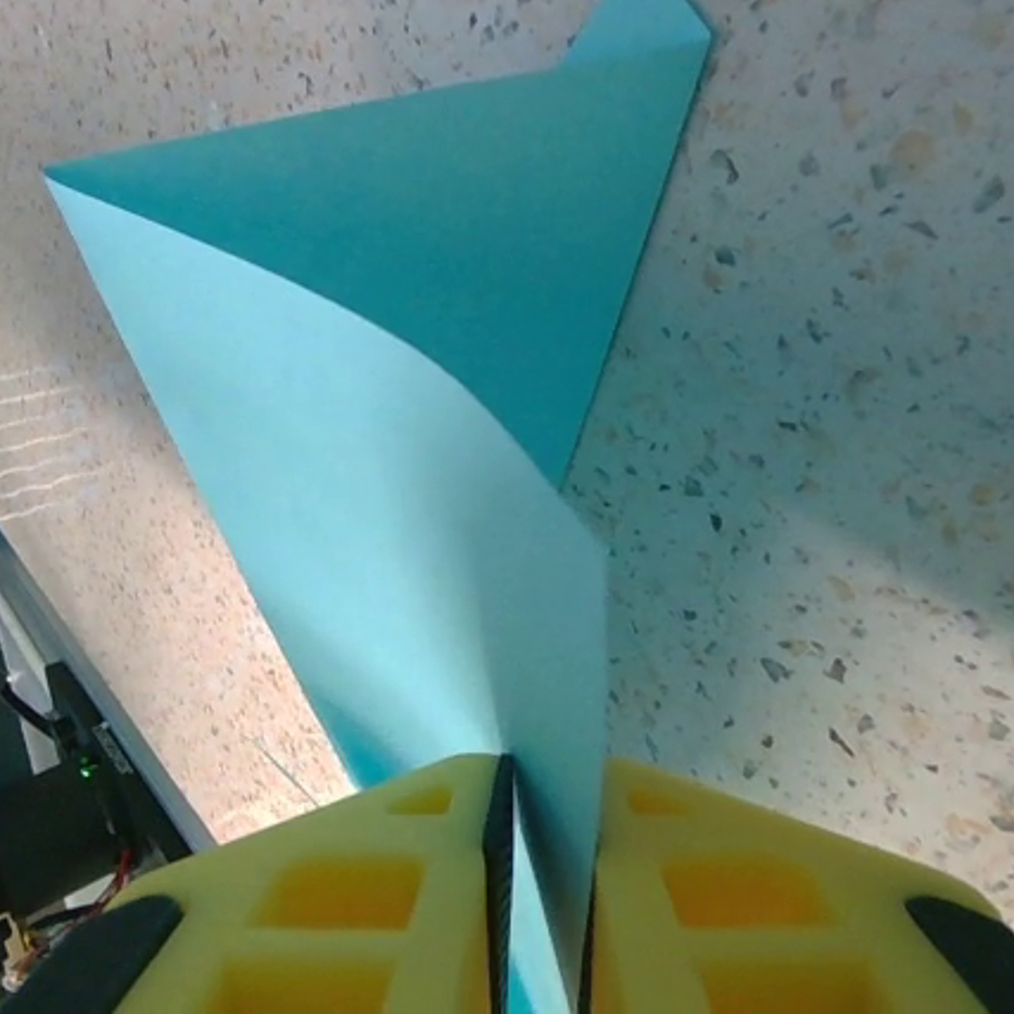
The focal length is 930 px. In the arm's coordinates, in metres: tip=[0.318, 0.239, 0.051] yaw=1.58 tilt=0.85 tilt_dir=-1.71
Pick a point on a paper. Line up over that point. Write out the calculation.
Paper: at (438, 207)
Spot straight below the gripper: (794, 638)
Offset right in the picture ≈ -0.030 m
Offset up in the picture ≈ 0.055 m
Picture right, in the arm's axes = (cos(yaw), sin(yaw)) = (cos(1.58), sin(1.58)) = (-0.009, 1.000)
Picture up, in the arm's axes = (-sin(yaw), cos(yaw)) = (-1.000, -0.009)
Move = offset right * picture right + offset up * picture up = -0.030 * (-0.009, 1.000) + 0.055 * (-1.000, -0.009) = (-0.055, -0.030) m
New position = tip + move = (0.318, 0.239) + (-0.055, -0.030) = (0.263, 0.209) m
Length of the move = sqrt((-0.055)^2 + (-0.030)^2) = 0.063 m
Already lined up (within 0.02 m)? 0.063 >= 0.02, so no
